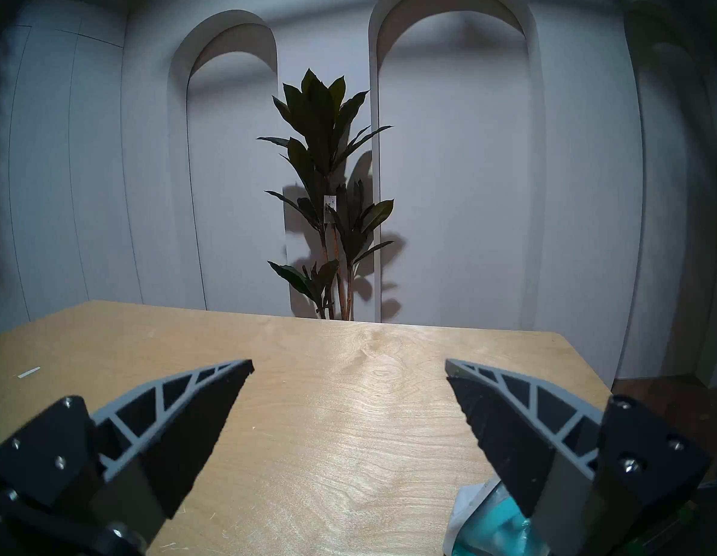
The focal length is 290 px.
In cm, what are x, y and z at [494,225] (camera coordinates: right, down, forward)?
(71.6, -27.6, 150.6)

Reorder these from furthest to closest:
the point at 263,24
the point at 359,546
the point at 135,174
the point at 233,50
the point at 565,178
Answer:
the point at 135,174, the point at 233,50, the point at 263,24, the point at 565,178, the point at 359,546

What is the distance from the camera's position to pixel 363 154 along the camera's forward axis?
4.612 ft

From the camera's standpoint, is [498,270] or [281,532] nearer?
[281,532]

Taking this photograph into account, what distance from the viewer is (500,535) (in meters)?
0.12

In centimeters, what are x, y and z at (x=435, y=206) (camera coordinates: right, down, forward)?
(41.4, -38.7, 156.4)

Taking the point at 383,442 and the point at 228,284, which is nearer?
the point at 383,442

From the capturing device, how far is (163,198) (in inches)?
68.65

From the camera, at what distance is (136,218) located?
1810 mm

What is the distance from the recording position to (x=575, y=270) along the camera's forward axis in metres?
1.29

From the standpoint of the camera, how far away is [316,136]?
115.3cm

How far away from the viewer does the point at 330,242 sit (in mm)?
1443

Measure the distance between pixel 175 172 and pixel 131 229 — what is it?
0.54 meters

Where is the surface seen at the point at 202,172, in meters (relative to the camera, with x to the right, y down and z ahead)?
(-1.036, -0.703, 1.844)

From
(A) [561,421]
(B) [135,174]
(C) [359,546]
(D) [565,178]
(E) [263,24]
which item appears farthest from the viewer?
(B) [135,174]

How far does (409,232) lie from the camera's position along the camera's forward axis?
1629 mm

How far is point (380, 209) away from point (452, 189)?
44.4 cm

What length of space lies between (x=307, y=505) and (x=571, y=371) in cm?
36.4

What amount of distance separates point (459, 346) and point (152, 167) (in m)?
2.10

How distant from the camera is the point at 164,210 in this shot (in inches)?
69.36

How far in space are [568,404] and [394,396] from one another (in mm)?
291

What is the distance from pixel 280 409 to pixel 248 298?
1775mm

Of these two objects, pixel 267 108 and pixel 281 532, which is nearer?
pixel 281 532
